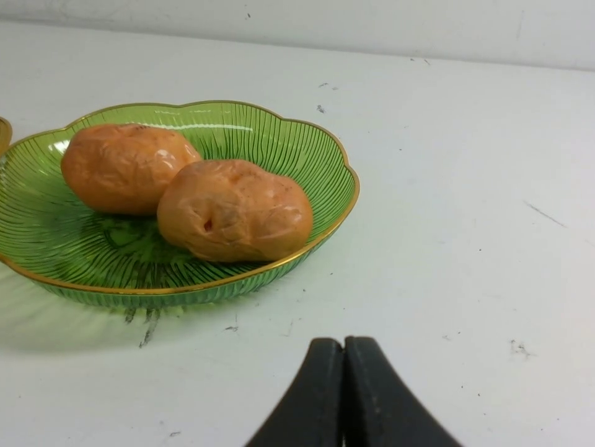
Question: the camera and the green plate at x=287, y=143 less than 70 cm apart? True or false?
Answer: True.

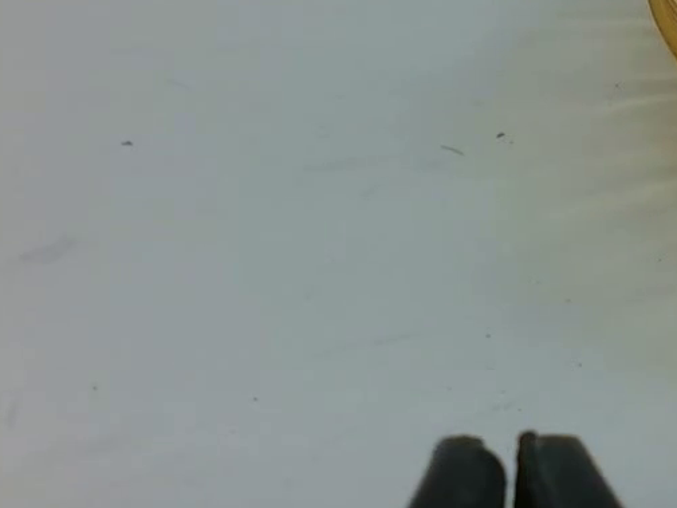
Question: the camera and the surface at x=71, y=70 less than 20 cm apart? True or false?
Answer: False.

